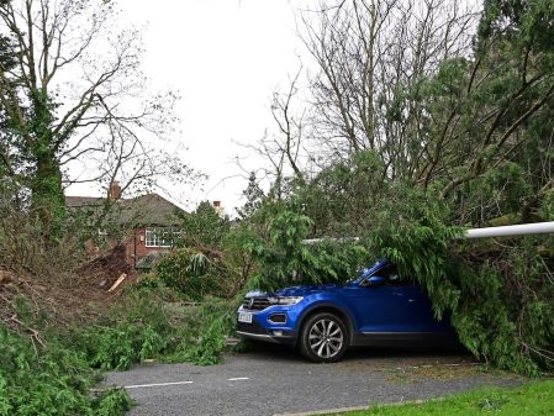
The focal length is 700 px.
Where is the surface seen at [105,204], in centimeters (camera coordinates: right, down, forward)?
(-538, -12, 2201)

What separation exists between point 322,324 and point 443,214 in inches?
95.0

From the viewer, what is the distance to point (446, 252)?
10255mm

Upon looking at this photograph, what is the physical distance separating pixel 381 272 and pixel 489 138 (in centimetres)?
287

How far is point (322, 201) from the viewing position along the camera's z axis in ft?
37.8

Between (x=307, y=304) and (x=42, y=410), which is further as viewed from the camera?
(x=307, y=304)

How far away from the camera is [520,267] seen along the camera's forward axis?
9.57 metres

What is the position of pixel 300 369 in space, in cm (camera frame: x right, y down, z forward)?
(33, 228, 989)

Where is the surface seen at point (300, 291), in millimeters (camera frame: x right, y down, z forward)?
(357, 1276, 10663)

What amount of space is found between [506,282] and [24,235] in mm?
7310

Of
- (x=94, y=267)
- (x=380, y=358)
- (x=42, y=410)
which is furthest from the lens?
(x=94, y=267)

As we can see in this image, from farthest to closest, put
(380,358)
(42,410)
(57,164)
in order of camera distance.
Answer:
(57,164), (380,358), (42,410)

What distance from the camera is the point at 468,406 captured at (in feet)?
22.2

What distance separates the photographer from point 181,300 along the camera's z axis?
1660 cm

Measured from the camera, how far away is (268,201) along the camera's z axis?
1134 cm

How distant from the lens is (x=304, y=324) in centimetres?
1040

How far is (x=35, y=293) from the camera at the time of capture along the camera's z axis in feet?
31.4

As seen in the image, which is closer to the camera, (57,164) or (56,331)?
(56,331)

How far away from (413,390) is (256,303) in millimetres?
3398

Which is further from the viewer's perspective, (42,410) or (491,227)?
(491,227)

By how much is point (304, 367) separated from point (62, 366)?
4065 millimetres

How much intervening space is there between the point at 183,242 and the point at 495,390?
1425 cm

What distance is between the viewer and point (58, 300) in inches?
405
